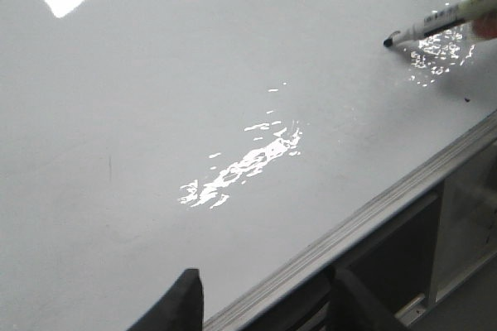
Once the photo is flipped left to right, which side of the frame holds the marker near (427, 25), right or left? Answer: Left.
If I draw an arrow from the gripper to the marker near (427, 25), does it point right or left? Answer: Right.
